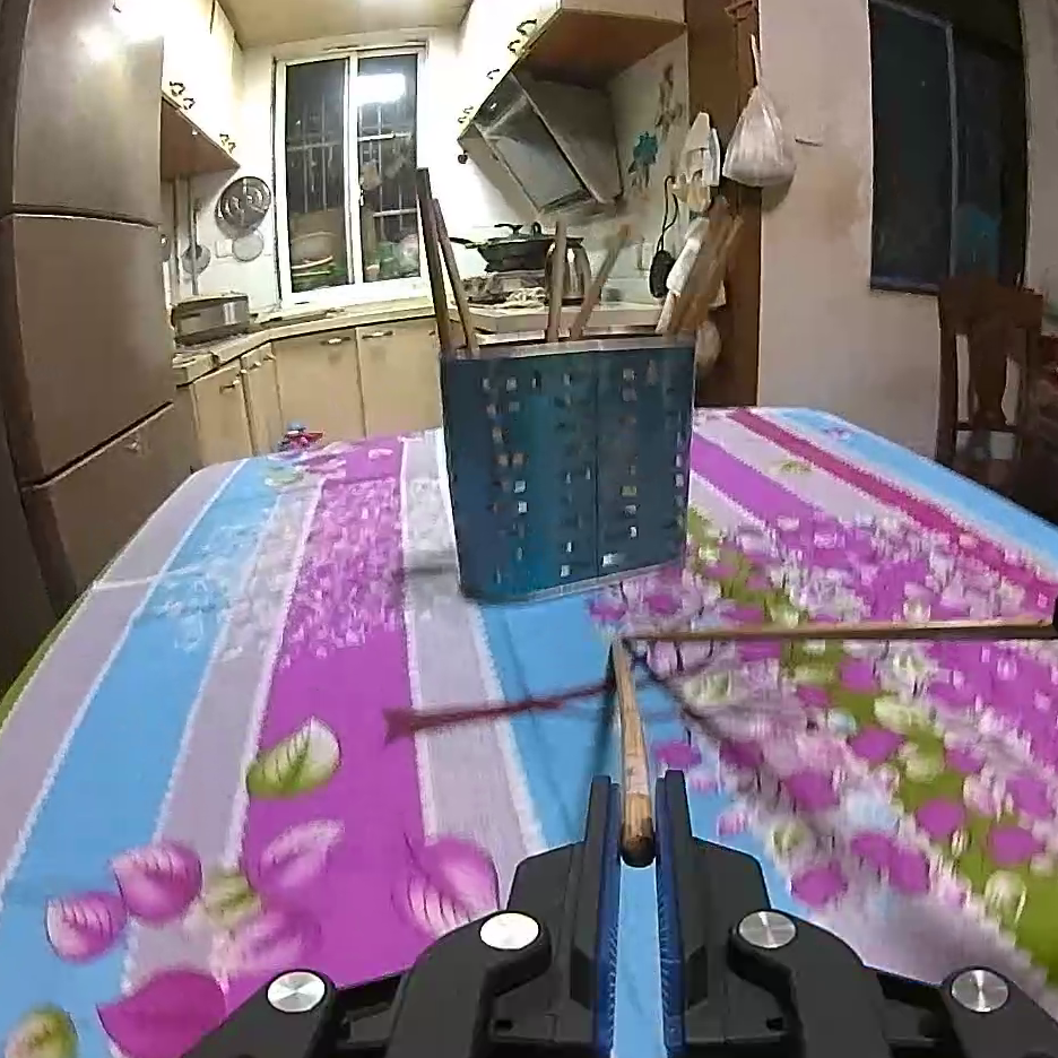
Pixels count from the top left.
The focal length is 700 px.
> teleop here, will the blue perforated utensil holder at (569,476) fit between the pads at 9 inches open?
yes
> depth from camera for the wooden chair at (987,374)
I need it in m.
1.867 metres
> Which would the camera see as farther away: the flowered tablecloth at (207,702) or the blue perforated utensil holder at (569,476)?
the blue perforated utensil holder
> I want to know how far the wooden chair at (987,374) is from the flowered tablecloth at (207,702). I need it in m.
2.184 metres
